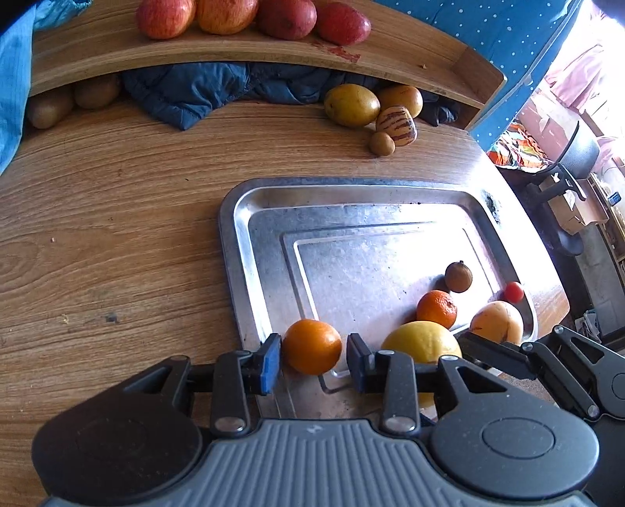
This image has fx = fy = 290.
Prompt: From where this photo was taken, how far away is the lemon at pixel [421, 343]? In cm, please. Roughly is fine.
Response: 14

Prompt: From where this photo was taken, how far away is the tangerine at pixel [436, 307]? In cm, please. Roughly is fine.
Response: 20

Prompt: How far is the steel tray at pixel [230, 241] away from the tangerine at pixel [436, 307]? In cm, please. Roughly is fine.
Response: 15

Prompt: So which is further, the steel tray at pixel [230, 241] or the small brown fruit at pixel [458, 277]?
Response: small brown fruit

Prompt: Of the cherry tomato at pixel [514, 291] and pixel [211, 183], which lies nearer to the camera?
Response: pixel [211, 183]

